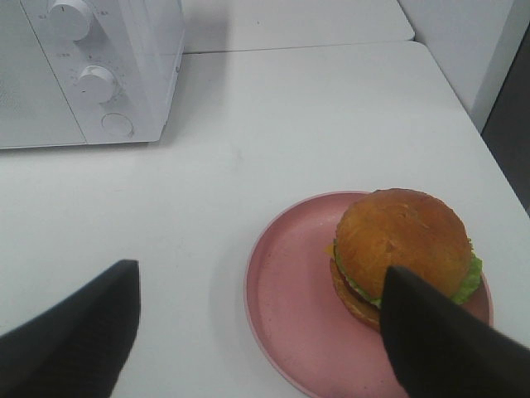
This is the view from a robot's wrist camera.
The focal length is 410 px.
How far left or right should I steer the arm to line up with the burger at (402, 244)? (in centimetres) right 10.3
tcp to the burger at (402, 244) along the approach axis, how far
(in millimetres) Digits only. 163
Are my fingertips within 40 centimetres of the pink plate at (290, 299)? yes
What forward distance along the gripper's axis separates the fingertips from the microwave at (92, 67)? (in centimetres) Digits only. 36.3
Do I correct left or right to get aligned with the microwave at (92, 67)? left
